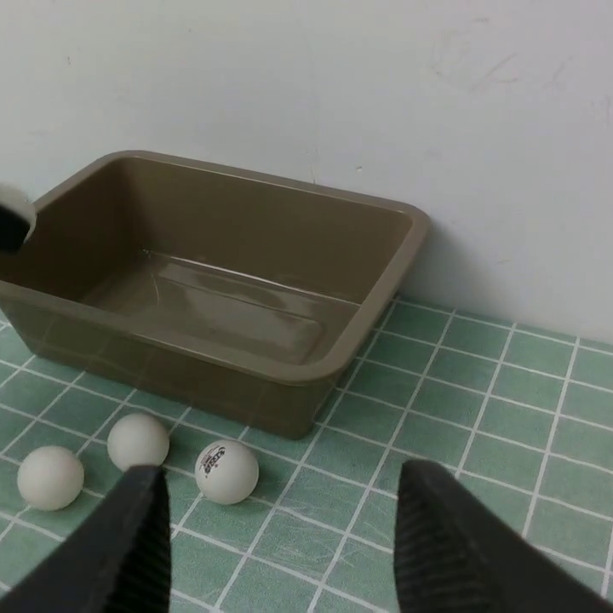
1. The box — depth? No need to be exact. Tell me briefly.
Close to 19 inches.
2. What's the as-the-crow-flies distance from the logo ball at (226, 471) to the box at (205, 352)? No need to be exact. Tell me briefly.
About 3 inches.
